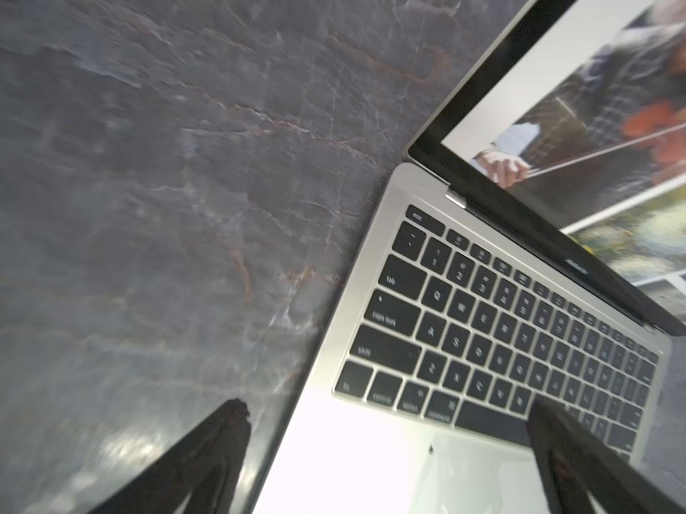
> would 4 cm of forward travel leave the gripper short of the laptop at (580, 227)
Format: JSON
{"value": true}
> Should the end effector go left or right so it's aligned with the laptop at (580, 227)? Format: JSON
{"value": "right"}
